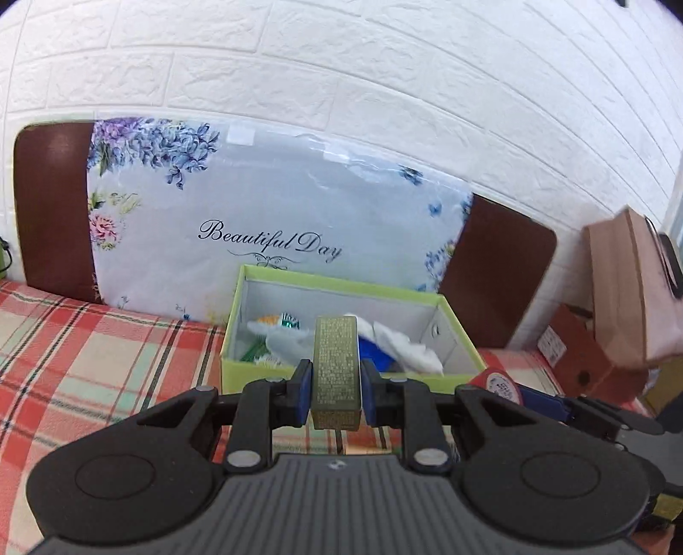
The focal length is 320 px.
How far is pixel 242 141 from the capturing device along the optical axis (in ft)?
0.998

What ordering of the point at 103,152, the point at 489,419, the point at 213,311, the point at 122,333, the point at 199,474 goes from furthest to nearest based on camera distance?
the point at 213,311 → the point at 122,333 → the point at 103,152 → the point at 489,419 → the point at 199,474

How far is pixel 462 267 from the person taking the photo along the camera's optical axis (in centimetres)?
43.2

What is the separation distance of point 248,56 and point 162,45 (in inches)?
4.25

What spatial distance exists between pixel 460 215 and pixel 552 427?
37.0cm

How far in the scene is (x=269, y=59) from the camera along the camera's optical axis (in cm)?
27.8

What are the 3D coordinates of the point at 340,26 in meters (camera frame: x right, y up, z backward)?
(0.004, 0.295, -0.266)

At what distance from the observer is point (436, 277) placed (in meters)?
0.434

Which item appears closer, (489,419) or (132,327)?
(489,419)

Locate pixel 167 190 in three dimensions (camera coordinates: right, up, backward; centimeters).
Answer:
(-19.1, 11.3, -31.2)

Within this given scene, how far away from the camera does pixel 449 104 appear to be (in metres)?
0.330

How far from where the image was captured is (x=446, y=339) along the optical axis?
40.9 cm

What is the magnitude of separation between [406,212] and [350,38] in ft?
0.739

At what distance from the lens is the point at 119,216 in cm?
31.1

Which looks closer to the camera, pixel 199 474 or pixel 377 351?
pixel 199 474

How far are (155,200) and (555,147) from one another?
0.567 metres

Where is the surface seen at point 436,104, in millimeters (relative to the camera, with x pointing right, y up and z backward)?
(124, 228, -329)

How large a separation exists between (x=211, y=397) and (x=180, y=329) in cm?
33.6

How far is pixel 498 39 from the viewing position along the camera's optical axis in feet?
0.921

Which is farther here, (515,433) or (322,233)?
(322,233)

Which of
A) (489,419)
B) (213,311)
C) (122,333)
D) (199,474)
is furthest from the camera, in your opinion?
(213,311)

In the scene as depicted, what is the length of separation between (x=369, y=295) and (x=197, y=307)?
234mm

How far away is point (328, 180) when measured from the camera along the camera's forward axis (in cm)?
34.1
